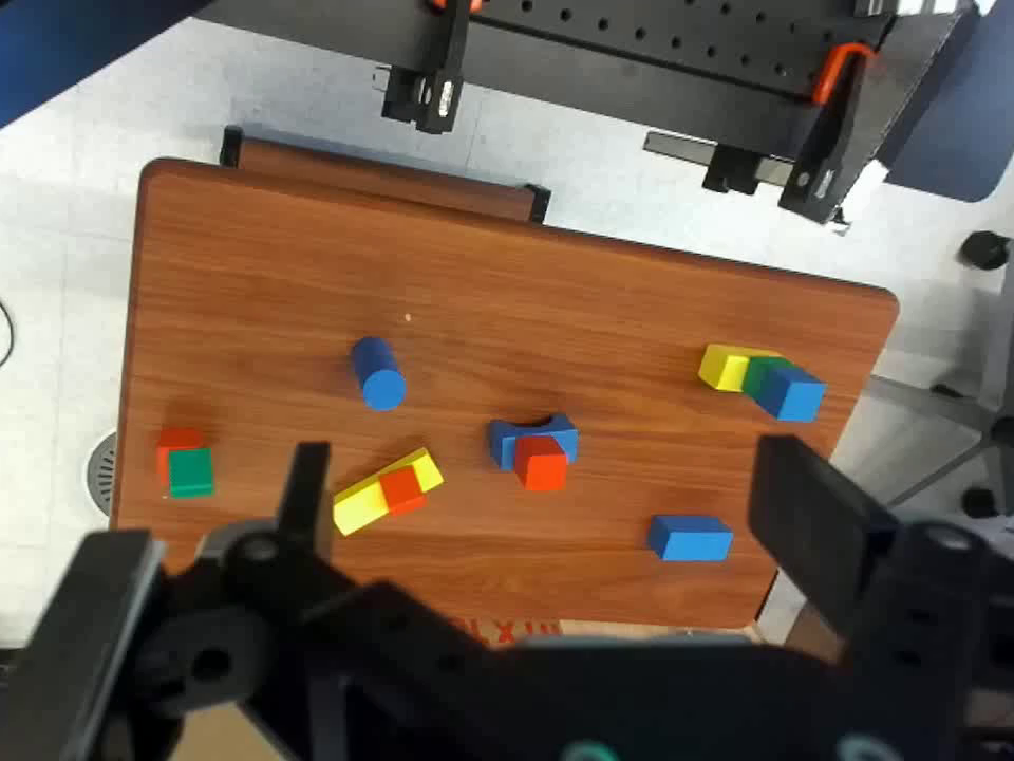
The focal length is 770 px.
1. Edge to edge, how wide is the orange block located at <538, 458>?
about 3.7 centimeters
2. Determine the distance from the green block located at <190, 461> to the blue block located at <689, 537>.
about 40.8 centimeters
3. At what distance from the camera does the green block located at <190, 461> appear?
about 54.0 centimeters
